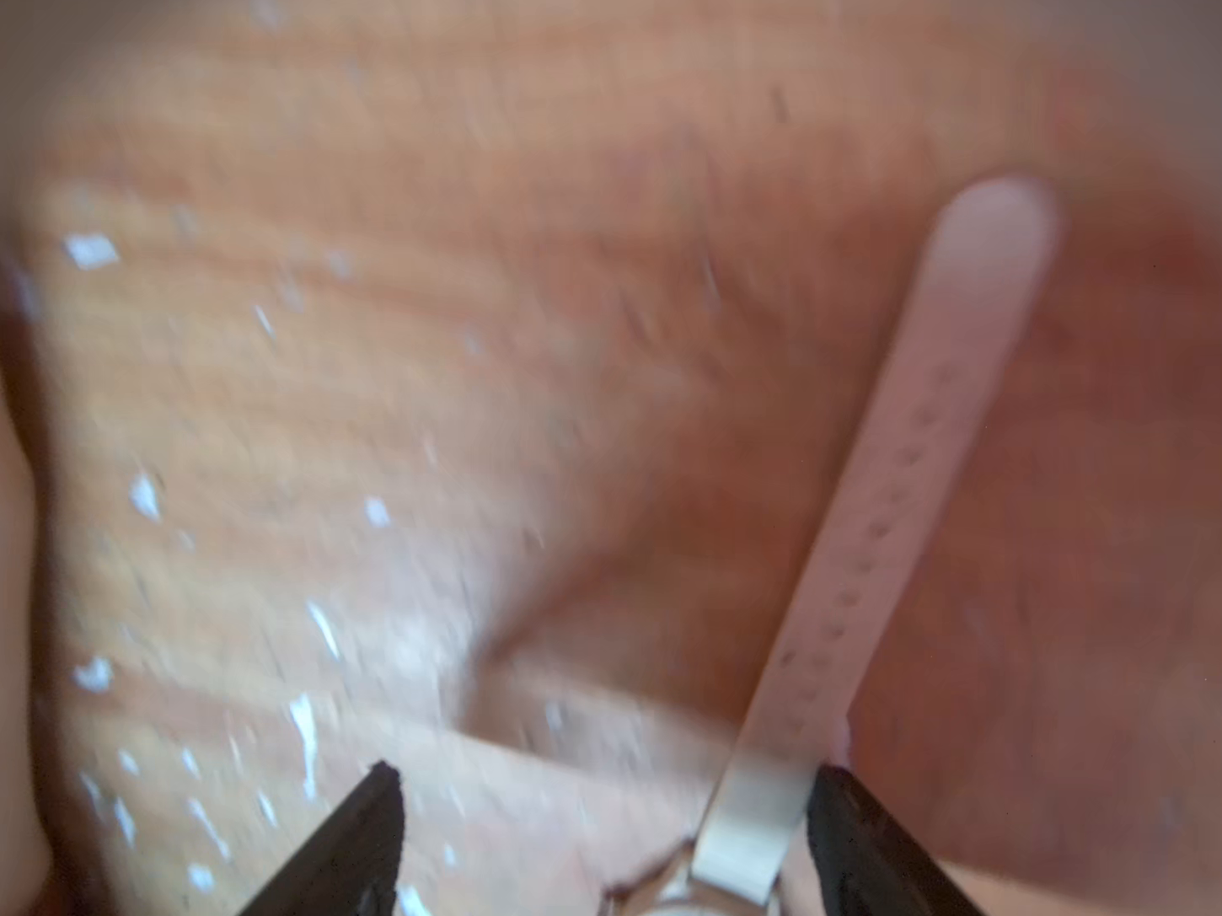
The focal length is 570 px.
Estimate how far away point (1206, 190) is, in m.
0.070
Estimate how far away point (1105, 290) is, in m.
0.074
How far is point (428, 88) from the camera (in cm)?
8.6
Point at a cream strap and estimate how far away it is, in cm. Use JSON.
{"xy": [994, 238], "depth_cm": 7.6}
